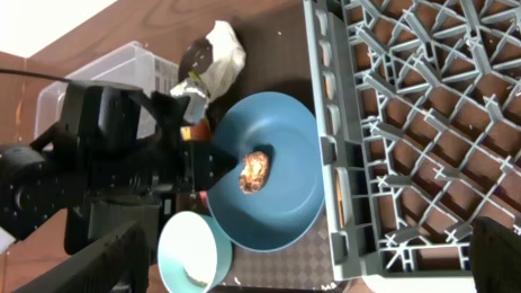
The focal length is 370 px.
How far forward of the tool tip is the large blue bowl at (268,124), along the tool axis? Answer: 15.9 in
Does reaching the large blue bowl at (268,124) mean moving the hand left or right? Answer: Left
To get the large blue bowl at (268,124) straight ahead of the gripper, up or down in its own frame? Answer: Down
